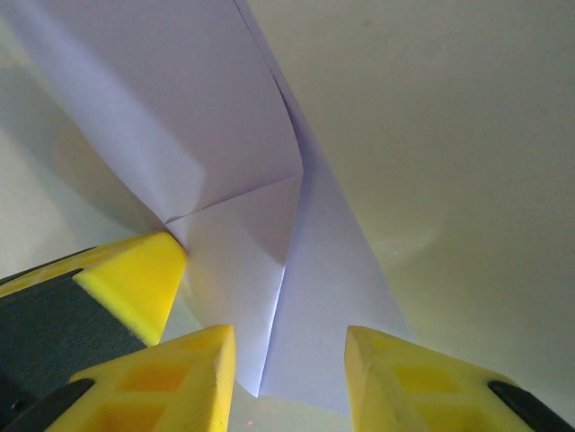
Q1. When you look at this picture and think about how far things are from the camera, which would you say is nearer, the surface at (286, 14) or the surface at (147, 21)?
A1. the surface at (286, 14)

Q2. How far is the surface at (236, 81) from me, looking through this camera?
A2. 8.5 cm

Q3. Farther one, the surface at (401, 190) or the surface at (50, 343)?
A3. the surface at (50, 343)

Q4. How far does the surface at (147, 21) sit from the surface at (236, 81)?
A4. 3.1 cm

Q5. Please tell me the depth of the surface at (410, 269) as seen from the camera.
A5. 8.4 cm

